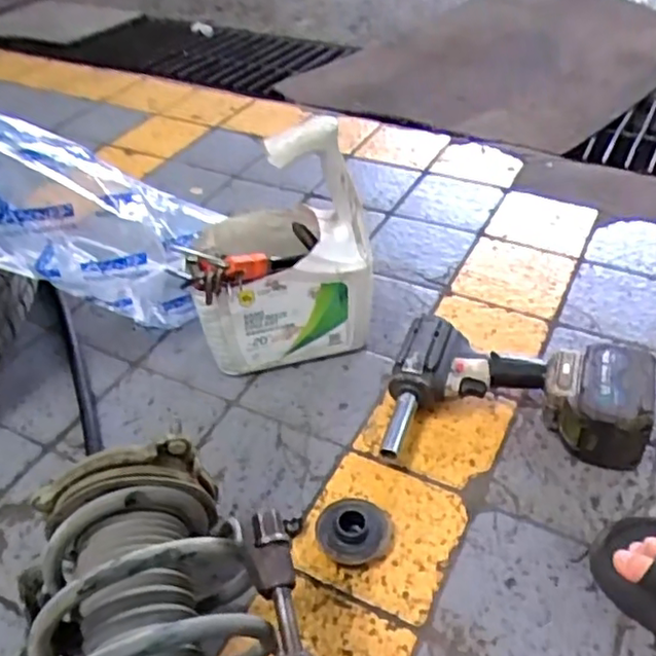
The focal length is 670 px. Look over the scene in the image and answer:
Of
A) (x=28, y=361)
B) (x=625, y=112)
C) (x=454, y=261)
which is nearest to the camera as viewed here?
(x=28, y=361)

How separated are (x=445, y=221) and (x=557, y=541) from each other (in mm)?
589

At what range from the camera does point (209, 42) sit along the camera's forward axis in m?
2.377

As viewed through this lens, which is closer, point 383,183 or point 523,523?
point 523,523

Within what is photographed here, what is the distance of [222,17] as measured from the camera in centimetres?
266.5

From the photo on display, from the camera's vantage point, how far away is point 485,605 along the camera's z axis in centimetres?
61.4

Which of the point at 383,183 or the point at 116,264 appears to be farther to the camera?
the point at 383,183

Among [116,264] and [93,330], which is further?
[93,330]

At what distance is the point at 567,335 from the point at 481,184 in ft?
1.338

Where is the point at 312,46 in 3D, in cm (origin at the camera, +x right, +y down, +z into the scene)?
(-5.1, -89.9, 214.2)

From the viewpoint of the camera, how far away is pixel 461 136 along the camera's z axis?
4.507 feet

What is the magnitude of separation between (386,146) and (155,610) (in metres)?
1.058

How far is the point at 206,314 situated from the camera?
0.792 m

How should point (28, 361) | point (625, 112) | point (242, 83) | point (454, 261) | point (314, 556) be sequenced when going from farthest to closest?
point (242, 83) > point (625, 112) > point (454, 261) > point (28, 361) > point (314, 556)

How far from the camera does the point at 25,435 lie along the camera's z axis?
2.653ft

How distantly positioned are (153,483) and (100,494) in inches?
1.65

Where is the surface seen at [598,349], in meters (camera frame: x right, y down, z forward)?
(0.299, 0.023, 0.740)

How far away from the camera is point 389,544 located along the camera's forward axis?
664 mm

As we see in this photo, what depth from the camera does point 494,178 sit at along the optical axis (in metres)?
1.195

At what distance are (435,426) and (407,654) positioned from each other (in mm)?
265

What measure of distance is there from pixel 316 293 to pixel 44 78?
1614mm

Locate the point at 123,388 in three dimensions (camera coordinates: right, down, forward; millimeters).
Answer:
(-262, 77, 860)

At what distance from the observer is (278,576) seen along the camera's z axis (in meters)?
0.504
